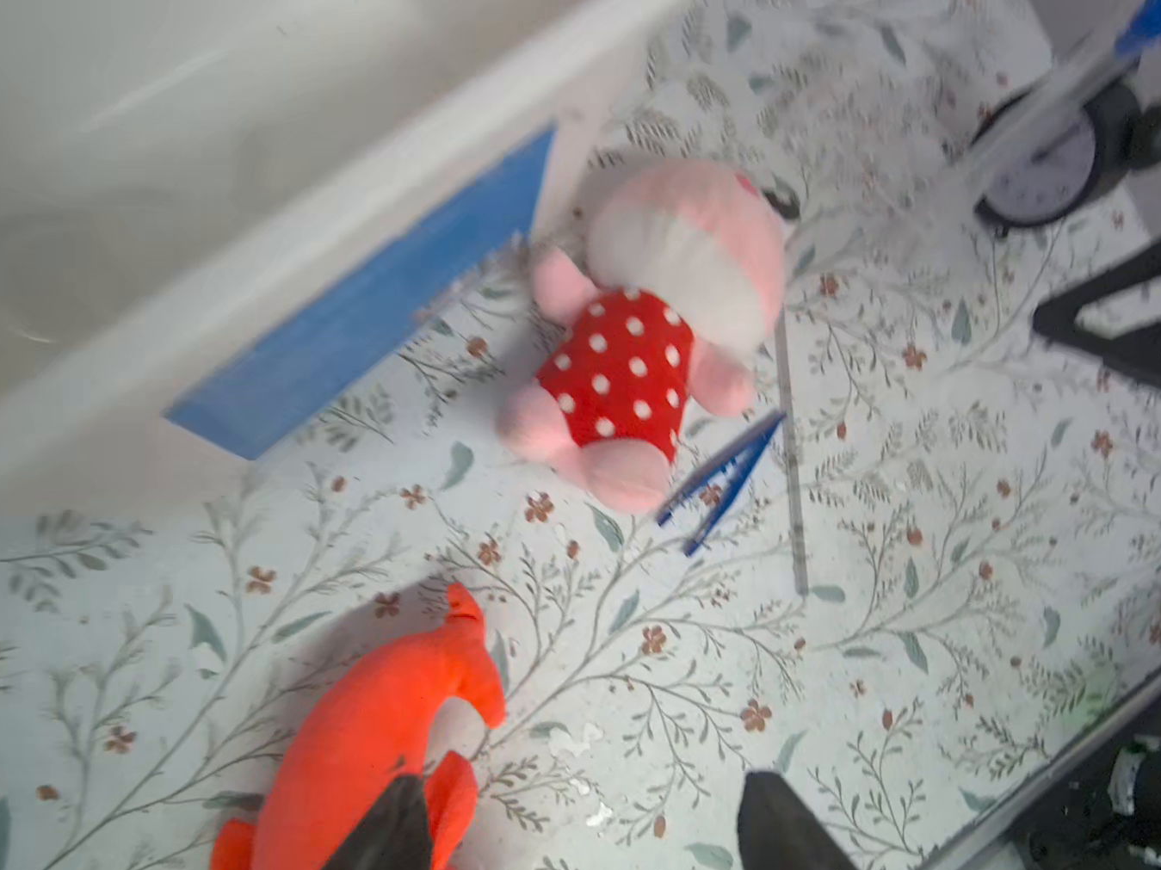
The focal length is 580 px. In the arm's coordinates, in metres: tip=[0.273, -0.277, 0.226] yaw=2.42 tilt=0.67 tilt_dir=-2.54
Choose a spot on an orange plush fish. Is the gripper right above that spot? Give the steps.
Orange plush fish: pixel (362, 737)
Where the gripper would land: (505, 657)
Offset right in the picture ≈ -0.062 m
Offset up in the picture ≈ -0.024 m
Picture right, in the arm's axes = (cos(yaw), sin(yaw)) = (cos(2.42), sin(2.42)) = (-0.751, 0.661)
Picture up, in the arm's axes = (-sin(yaw), cos(yaw)) = (-0.661, -0.751)
Move = offset right * picture right + offset up * picture up = -0.062 * (-0.751, 0.661) + (-0.024) * (-0.661, -0.751) = (0.062, -0.023) m
Target = tip + move = (0.273, -0.277) + (0.062, -0.023) = (0.335, -0.300) m
Distance to move = sqrt(0.062^2 + (-0.023)^2) = 0.066 m
Lined up (within 0.02 m)? 0.066 >= 0.02, so no
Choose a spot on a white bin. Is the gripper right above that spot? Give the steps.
White bin: pixel (121, 153)
Where the gripper would land: (505, 657)
Offset right in the picture ≈ -0.209 m
Offset up in the picture ≈ 0.251 m
Picture right, in the arm's axes = (cos(yaw), sin(yaw)) = (cos(2.42), sin(2.42)) = (-0.751, 0.661)
Picture up, in the arm's axes = (-sin(yaw), cos(yaw)) = (-0.661, -0.751)
Move = offset right * picture right + offset up * picture up = -0.209 * (-0.751, 0.661) + 0.251 * (-0.661, -0.751) = (-0.009, -0.327) m
Target = tip + move = (0.273, -0.277) + (-0.009, -0.327) = (0.264, -0.604) m
Distance to move = sqrt((-0.009)^2 + (-0.327)^2) = 0.327 m
Lined up (within 0.02 m)? 0.327 >= 0.02, so no
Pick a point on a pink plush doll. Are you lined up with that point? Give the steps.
Pink plush doll: pixel (672, 311)
Where the gripper would land: (505, 657)
Offset right in the picture ≈ 0.076 m
Offset up in the picture ≈ 0.162 m
Picture right, in the arm's axes = (cos(yaw), sin(yaw)) = (cos(2.42), sin(2.42)) = (-0.751, 0.661)
Picture up, in the arm's axes = (-sin(yaw), cos(yaw)) = (-0.661, -0.751)
Move = offset right * picture right + offset up * picture up = 0.076 * (-0.751, 0.661) + 0.162 * (-0.661, -0.751) = (-0.164, -0.071) m
Target = tip + move = (0.273, -0.277) + (-0.164, -0.071) = (0.109, -0.348) m
Distance to move = sqrt((-0.164)^2 + (-0.071)^2) = 0.179 m
Lined up (within 0.02 m)? 0.179 >= 0.02, so no
